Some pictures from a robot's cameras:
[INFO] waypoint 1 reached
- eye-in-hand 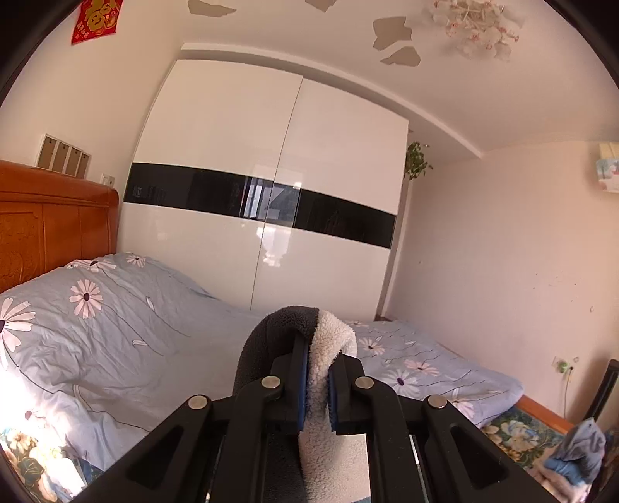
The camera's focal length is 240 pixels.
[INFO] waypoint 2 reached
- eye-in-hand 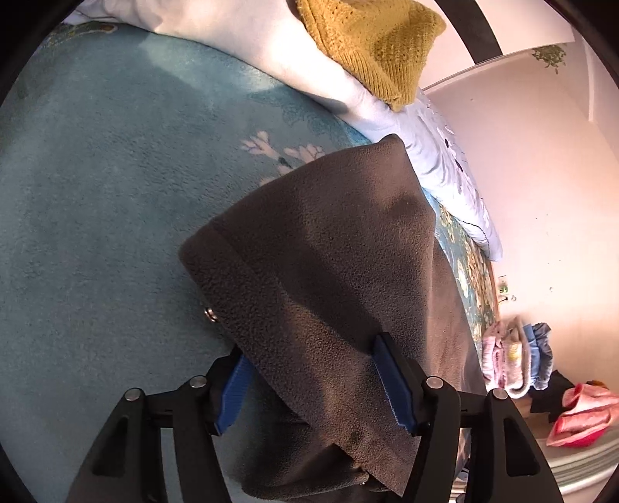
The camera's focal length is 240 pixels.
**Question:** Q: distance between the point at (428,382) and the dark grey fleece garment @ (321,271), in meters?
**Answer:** About 0.07 meters

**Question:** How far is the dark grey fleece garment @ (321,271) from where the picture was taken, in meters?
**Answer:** About 0.11 meters

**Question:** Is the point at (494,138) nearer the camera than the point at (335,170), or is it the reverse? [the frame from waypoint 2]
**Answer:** The point at (335,170)

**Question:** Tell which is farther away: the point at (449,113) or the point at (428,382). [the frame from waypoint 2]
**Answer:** The point at (449,113)

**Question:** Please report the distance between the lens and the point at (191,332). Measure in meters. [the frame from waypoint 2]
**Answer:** About 0.10 meters

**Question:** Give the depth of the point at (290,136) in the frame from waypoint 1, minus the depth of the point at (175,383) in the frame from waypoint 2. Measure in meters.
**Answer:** 1.33 meters

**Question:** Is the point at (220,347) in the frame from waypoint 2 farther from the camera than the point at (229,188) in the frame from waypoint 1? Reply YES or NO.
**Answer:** NO

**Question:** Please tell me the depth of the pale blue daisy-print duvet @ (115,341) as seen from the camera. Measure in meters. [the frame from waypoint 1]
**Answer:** About 0.50 meters

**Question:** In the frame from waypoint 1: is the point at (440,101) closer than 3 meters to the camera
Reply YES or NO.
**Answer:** YES

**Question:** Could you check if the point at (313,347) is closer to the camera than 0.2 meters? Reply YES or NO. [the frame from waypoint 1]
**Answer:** YES

